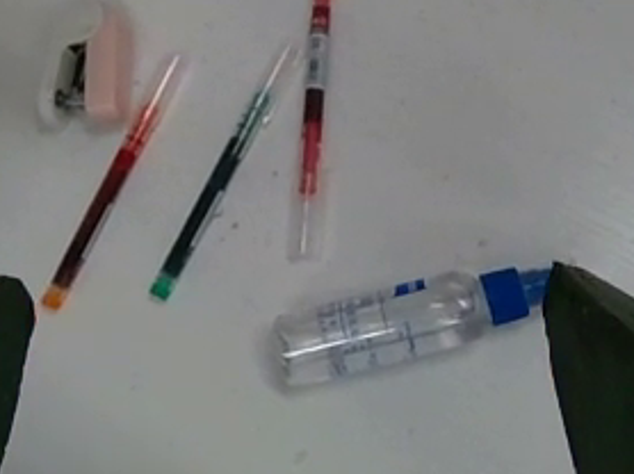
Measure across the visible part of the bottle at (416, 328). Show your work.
True size ≈ 3.2 cm
Endpoints: (405, 283), (423, 356)
Apparent size = √((423 - 405)² + (356 - 283)²) = 75 px
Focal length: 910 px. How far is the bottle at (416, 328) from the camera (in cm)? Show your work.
Depth = focal length · true size / apparent size = 910 · 3.2 / 75 = 38.8 cm
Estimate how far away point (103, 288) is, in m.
0.435
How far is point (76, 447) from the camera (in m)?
0.412
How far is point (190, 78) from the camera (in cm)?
46.3
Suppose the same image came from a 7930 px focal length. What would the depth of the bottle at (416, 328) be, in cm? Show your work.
Depth = focal length · true size / apparent size = 7930 · 3.2 / 75 = 338.3 cm
